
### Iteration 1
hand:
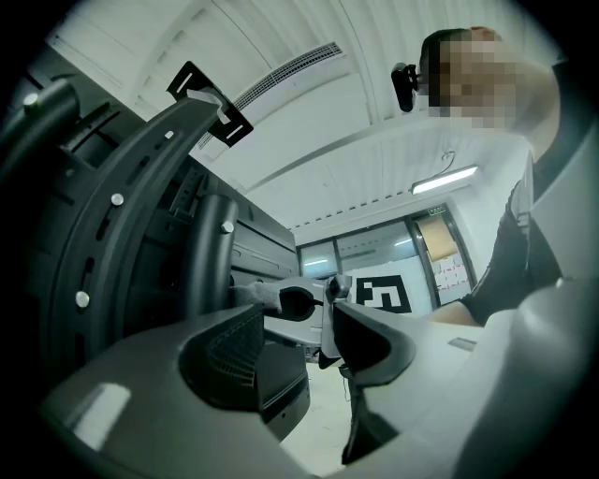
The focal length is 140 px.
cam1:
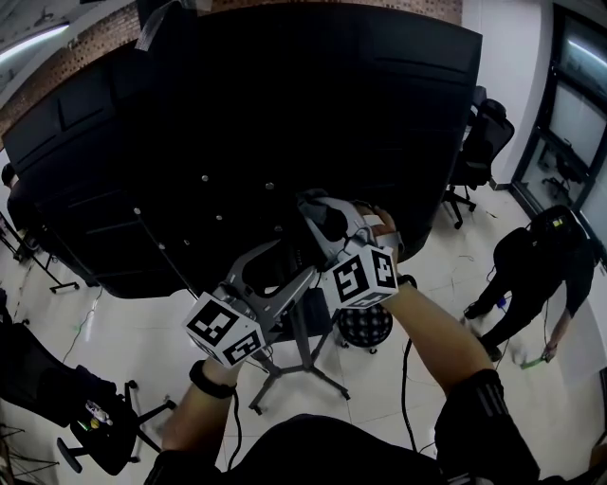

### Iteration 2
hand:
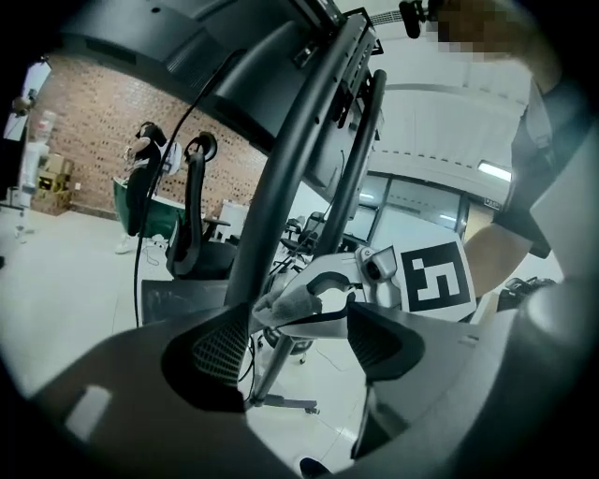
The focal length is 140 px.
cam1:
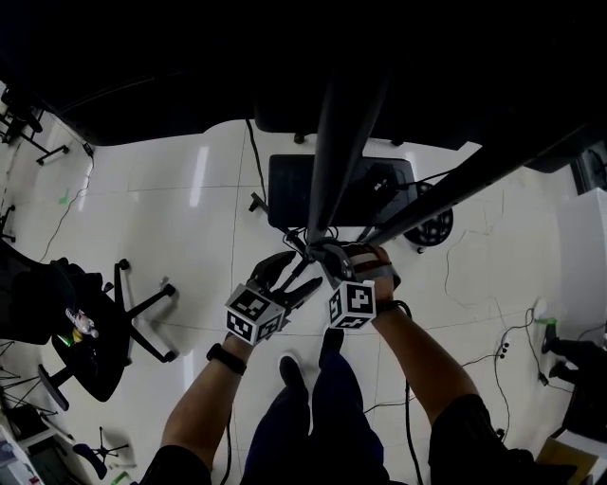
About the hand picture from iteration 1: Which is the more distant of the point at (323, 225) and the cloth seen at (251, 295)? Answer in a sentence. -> The point at (323, 225) is more distant.
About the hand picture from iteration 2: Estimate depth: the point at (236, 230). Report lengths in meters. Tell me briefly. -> Somewhere near 2.76 m.
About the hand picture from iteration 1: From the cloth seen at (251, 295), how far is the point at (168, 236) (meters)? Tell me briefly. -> Around 0.11 m, point to point.
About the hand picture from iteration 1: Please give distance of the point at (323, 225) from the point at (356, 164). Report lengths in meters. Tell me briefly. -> approx 1.53 m
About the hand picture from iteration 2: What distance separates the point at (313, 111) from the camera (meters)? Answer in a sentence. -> The depth is 0.15 m.
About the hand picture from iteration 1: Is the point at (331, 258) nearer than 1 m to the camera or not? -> No.
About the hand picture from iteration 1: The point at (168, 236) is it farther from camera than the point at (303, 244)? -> No.
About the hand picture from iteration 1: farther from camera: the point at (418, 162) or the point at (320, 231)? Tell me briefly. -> Probably the point at (320, 231).
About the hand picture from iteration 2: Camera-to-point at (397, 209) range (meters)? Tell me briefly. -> Close to 2.75 m.
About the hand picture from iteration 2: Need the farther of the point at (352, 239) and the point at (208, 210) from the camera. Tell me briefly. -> Looks like the point at (352, 239).
